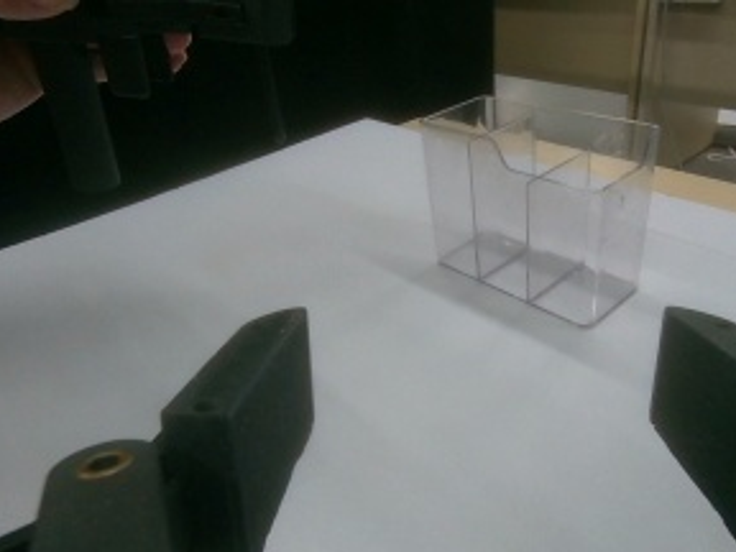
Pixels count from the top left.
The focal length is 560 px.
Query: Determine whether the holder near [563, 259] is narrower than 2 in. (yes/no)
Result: No
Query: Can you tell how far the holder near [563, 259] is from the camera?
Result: 30.4 cm, roughly.
